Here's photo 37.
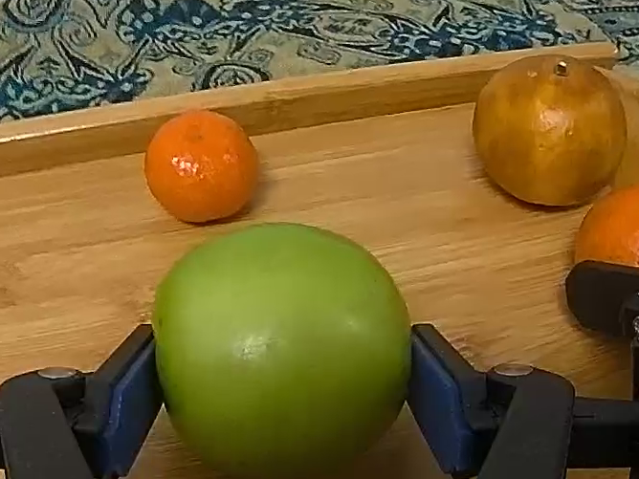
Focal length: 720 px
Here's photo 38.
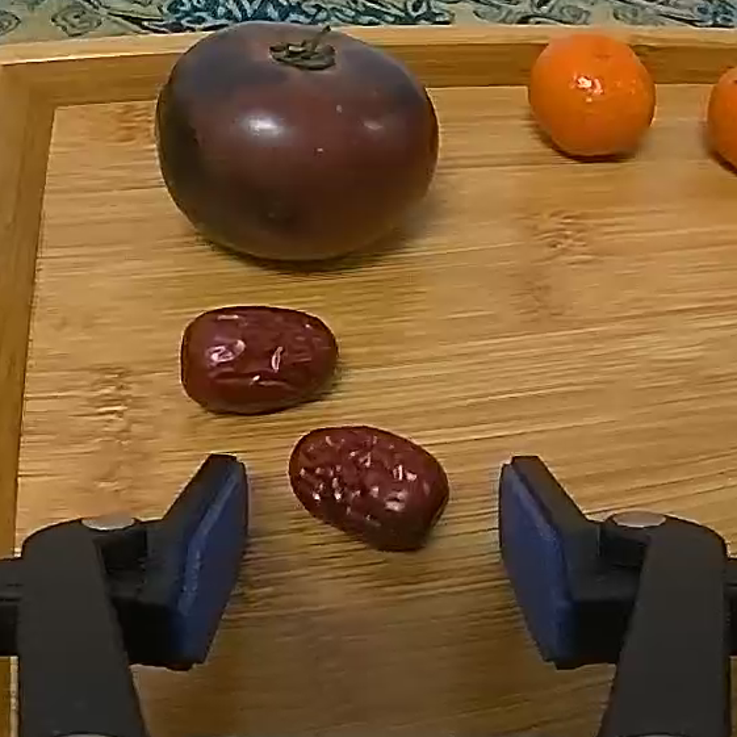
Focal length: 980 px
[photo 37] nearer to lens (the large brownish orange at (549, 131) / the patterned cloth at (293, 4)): The large brownish orange.
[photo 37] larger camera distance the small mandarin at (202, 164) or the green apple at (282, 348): The small mandarin.
